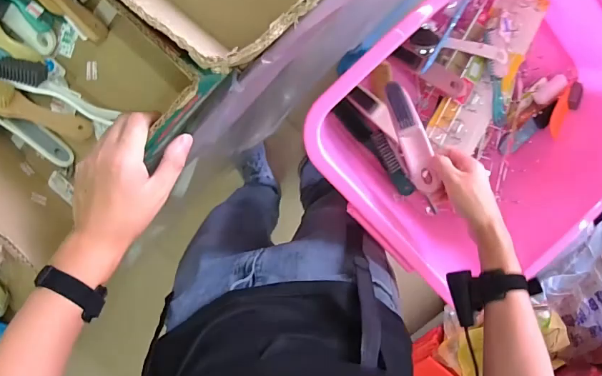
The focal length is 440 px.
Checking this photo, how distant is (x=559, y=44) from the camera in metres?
0.733

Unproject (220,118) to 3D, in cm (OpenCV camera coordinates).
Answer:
(-9.8, -8.4, 52.6)

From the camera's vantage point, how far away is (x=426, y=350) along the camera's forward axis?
45.23 inches

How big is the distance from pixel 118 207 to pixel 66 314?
105 millimetres

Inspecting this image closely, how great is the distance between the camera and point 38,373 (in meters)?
0.269

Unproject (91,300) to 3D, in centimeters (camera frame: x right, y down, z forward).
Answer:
(-18.2, 9.5, 34.1)

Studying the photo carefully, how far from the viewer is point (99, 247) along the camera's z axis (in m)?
0.360

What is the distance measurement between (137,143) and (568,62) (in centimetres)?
80.5

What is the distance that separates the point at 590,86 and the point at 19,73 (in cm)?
97.1

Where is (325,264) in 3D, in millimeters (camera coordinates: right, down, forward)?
(31, 96, 544)

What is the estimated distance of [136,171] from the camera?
14.69 inches

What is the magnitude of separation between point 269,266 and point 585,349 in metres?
1.150

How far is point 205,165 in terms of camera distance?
1016 millimetres

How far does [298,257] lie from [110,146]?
292 millimetres

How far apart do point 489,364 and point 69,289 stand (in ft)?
1.361

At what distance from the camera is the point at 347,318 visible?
0.450 m

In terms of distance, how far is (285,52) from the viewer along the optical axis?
506mm

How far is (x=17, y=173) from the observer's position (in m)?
0.503
